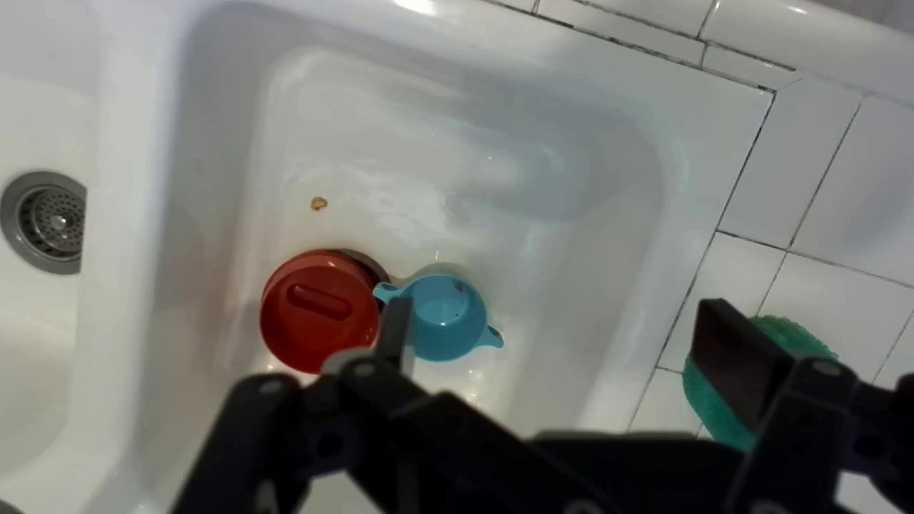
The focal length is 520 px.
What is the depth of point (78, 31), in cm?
51.3
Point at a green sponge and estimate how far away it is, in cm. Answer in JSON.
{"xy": [791, 334], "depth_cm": 36.9}
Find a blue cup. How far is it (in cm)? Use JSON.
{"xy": [448, 327], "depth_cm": 59.2}
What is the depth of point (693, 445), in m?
0.094
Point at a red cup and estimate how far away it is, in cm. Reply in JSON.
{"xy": [318, 305], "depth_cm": 57.9}
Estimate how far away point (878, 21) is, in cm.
35.5
